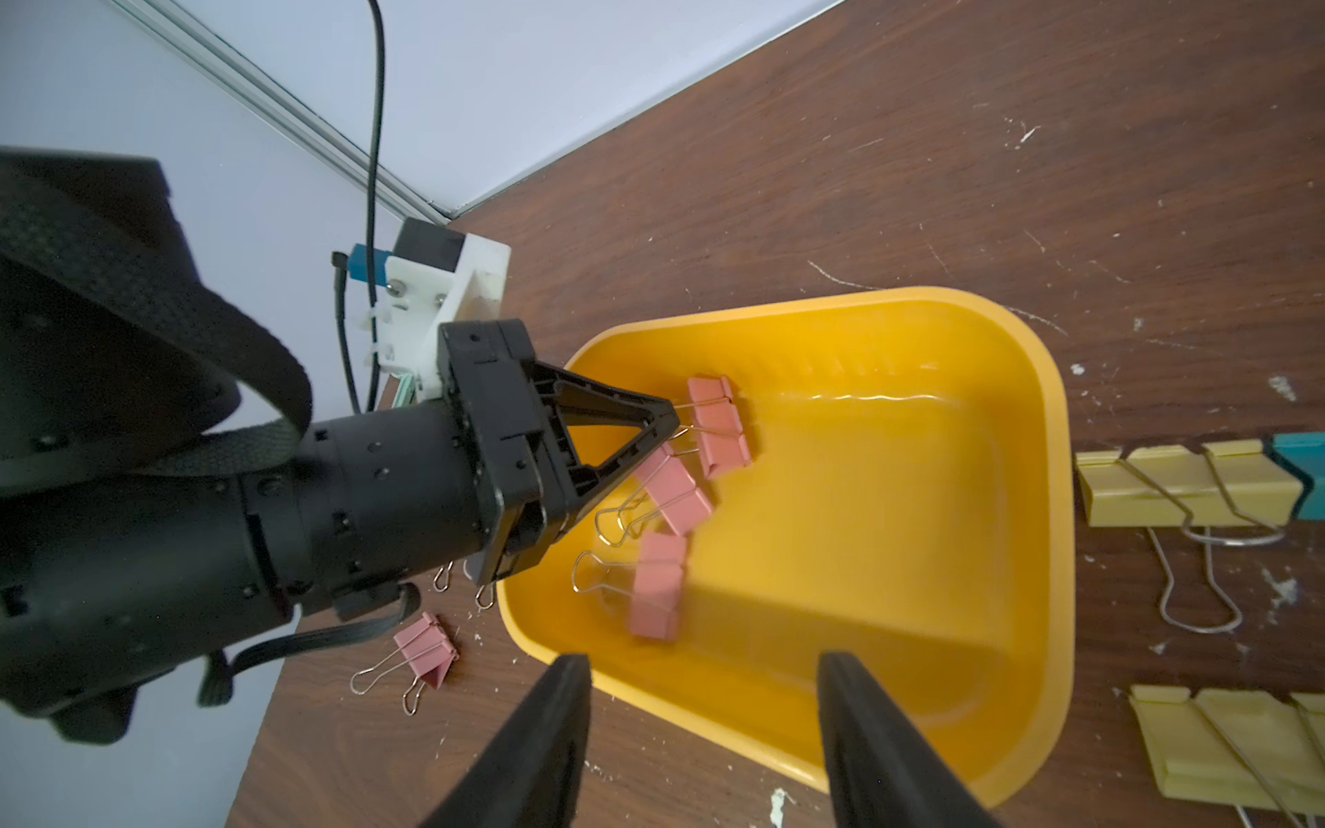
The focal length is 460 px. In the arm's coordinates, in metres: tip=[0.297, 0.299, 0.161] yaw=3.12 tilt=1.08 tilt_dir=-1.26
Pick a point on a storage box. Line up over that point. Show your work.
Storage box: pixel (896, 546)
Spot straight below the gripper: (852, 697)
Offset right in the image ≈ 0.030 m
Offset up in the image ≈ 0.057 m
Image right, in the arm's axes = (cos(yaw), sin(yaw)) = (cos(3.12), sin(3.12)) = (-1.000, 0.022)
Image up, in the arm's axes = (-sin(yaw), cos(yaw)) = (-0.022, -1.000)
Move = offset right · image right + offset up · image up = 0.030 · (-1.000, 0.022) + 0.057 · (-0.022, -1.000) = (-0.031, -0.056) m
Goal = tip + move = (0.297, 0.299) + (-0.031, -0.056) = (0.266, 0.243) m
Length of the move = √((-0.031)² + (-0.056)²) = 0.064 m
Lined up already (within 0.02 m)? 0.064 ≥ 0.02, so no
